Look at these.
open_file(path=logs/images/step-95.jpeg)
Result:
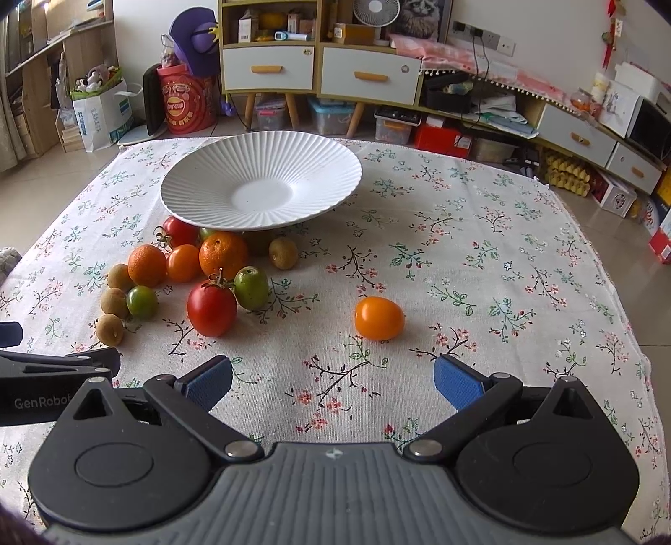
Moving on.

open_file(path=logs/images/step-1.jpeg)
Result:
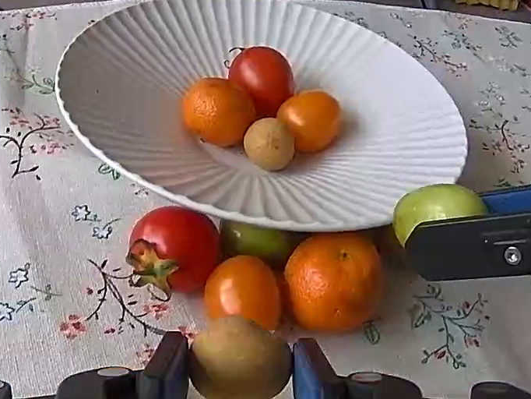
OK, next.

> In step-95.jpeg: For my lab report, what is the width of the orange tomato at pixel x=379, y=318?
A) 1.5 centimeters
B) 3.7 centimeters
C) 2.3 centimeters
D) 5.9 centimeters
B
